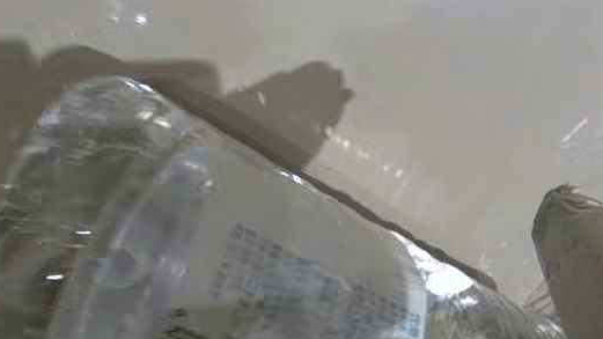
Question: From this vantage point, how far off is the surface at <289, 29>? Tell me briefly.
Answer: Roughly 17.4 cm from the viewpoint.

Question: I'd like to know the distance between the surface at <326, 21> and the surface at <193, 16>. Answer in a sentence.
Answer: They're about 3.0 cm apart.

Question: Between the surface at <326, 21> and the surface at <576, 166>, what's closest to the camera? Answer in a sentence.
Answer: The surface at <326, 21> is nearer.

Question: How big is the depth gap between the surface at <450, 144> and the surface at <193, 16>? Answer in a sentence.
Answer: It's 3.0 cm deeper.

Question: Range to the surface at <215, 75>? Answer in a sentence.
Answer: The camera is 17.6 cm from the surface at <215, 75>.

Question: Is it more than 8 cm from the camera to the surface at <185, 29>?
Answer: yes

